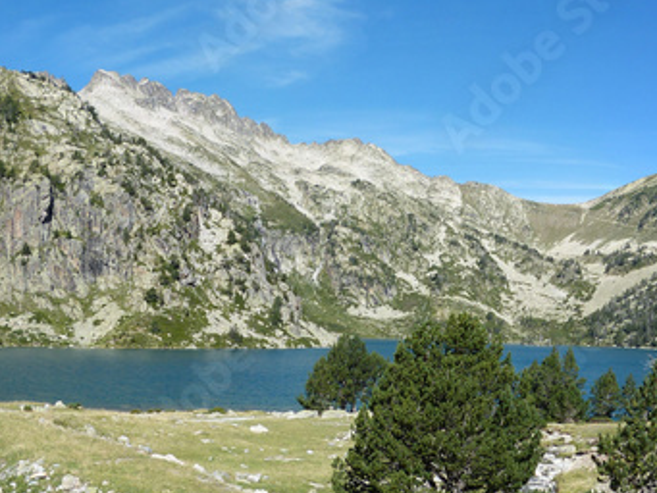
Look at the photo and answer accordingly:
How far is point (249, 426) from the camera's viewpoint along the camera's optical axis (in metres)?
76.3

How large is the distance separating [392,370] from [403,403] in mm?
2045

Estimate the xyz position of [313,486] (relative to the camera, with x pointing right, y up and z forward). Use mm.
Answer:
(-547, -13662, 44360)

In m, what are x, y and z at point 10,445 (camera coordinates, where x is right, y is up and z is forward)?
(-16.23, -10.55, 43.14)

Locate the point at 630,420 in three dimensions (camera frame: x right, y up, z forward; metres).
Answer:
(13.61, -7.83, 33.15)

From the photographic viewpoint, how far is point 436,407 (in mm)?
32764

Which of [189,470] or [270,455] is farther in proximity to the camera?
[270,455]

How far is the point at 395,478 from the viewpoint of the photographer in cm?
3231

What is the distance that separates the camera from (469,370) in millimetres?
33982

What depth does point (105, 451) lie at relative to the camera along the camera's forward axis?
44.4 meters

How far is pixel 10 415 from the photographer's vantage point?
57849 millimetres

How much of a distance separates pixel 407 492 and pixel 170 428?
118 feet

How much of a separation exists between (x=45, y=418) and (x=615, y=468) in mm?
41855

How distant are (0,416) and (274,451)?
1875 centimetres

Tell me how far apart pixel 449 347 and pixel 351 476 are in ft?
23.2

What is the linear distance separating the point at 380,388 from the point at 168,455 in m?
19.1

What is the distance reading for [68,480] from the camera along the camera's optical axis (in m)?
37.0

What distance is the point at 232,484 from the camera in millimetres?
40346

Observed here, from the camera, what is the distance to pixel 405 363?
34248mm
